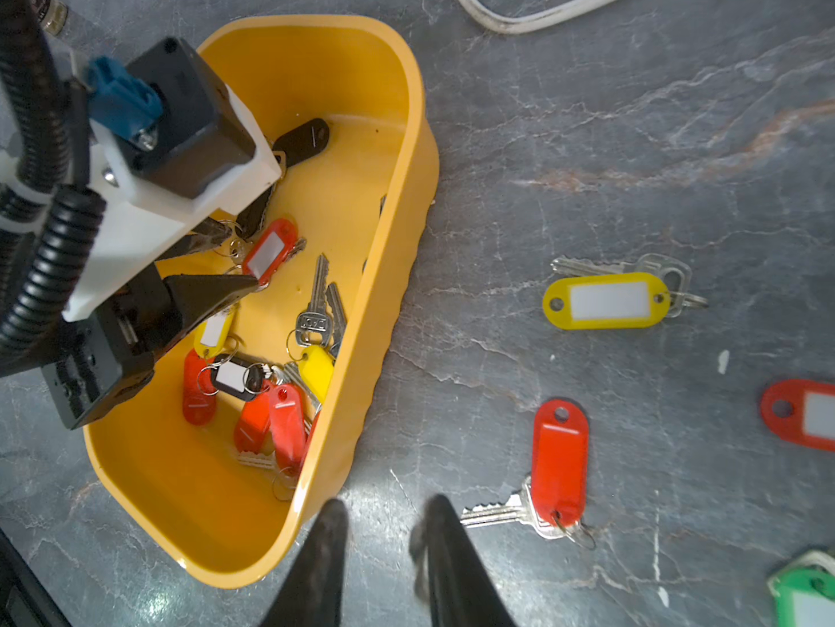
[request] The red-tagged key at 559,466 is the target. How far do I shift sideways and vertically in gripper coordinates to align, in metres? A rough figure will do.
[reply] Move 0.07 metres to the right and 0.05 metres down.
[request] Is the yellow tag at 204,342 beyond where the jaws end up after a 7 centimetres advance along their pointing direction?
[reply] Yes.
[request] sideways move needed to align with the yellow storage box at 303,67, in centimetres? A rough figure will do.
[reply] Maybe 5 centimetres to the left.
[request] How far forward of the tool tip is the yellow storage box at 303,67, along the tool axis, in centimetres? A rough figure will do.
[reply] I'd say 18 centimetres.
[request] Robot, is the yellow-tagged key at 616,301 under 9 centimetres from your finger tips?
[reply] No.
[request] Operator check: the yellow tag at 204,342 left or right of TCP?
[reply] From what I can see, left.
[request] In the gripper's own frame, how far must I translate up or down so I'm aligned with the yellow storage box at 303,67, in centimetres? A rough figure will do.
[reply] Shift 9 centimetres up.
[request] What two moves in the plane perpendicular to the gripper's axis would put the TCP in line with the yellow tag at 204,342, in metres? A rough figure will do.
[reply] To line the gripper up with the yellow tag at 204,342 in its own frame, it should move 0.12 metres to the left and 0.06 metres down.
